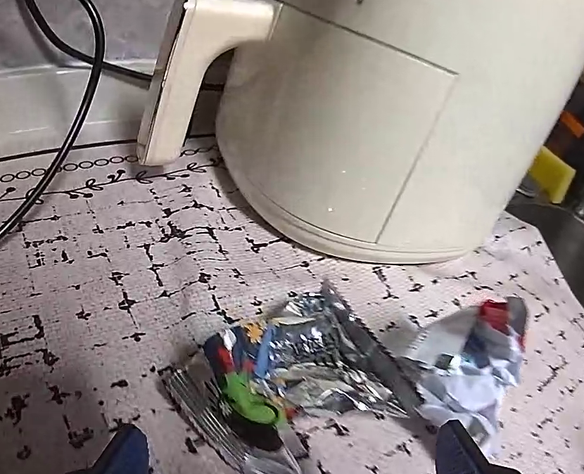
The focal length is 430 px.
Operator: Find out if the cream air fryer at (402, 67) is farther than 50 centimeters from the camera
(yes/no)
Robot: No.
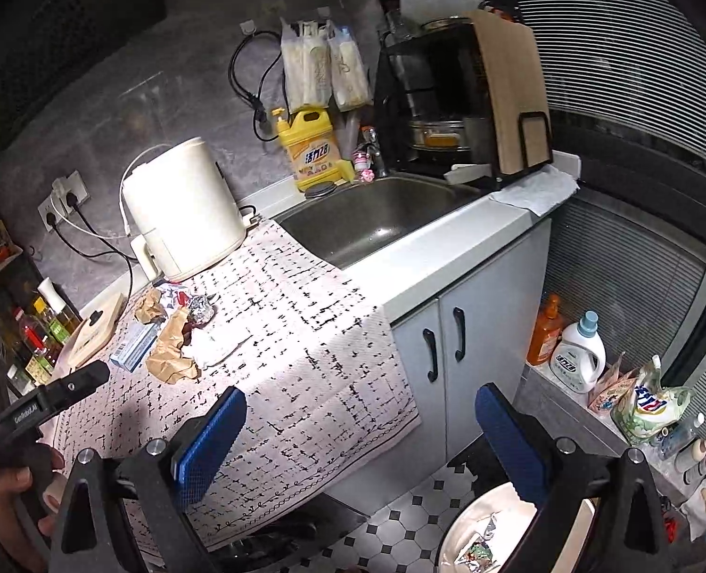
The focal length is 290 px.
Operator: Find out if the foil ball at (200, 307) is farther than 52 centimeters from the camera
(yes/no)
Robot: No.
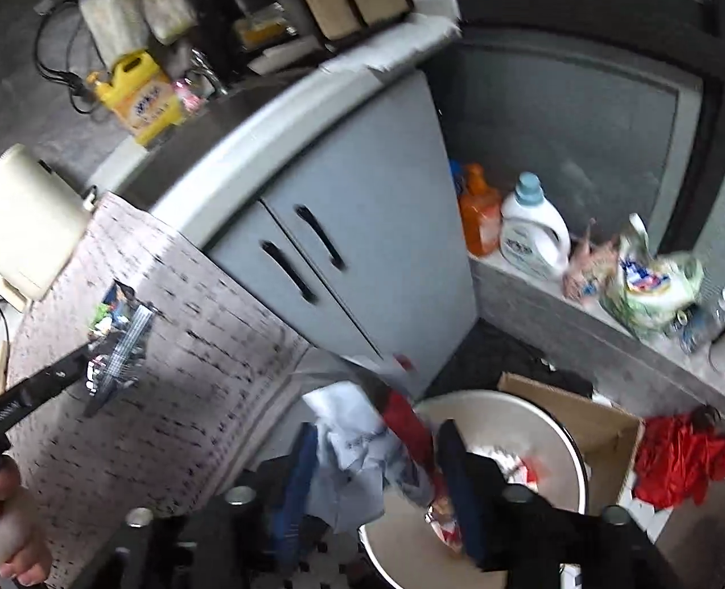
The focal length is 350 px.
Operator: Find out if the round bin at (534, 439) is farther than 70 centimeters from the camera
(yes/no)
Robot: No.
